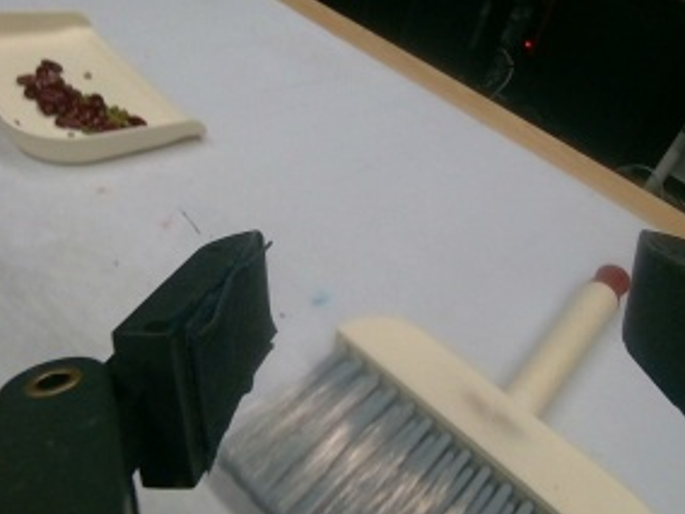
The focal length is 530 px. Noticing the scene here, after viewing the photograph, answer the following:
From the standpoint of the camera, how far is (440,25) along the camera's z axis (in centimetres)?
144.9

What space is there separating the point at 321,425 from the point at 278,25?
0.45 metres

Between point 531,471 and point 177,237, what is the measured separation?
0.679 feet

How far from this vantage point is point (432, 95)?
49.0cm

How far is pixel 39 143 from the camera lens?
0.31 metres

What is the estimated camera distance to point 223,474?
0.20 m

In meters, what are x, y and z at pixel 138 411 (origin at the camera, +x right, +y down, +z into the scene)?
(-0.025, 0.020, 0.070)

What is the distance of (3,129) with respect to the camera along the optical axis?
0.33 m

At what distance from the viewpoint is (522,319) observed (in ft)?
0.94

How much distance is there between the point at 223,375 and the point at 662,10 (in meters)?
1.15

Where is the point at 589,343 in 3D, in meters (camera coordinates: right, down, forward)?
(0.130, 0.046, 0.263)

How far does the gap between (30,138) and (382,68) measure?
12.45 inches

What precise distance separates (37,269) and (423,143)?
275 mm

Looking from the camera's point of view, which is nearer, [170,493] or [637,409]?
[170,493]

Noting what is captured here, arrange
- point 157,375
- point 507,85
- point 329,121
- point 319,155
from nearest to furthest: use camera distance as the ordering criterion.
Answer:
point 157,375, point 319,155, point 329,121, point 507,85

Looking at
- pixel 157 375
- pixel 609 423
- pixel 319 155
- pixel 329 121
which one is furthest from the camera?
pixel 329 121

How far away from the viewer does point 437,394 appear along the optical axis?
21.3 centimetres

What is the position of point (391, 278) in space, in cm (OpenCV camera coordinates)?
(2.9, 1.2, 29.5)

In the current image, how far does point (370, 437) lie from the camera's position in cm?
20.3

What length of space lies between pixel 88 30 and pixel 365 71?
0.757 ft

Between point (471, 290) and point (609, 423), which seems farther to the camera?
point (471, 290)

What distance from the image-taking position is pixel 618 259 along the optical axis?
347 mm
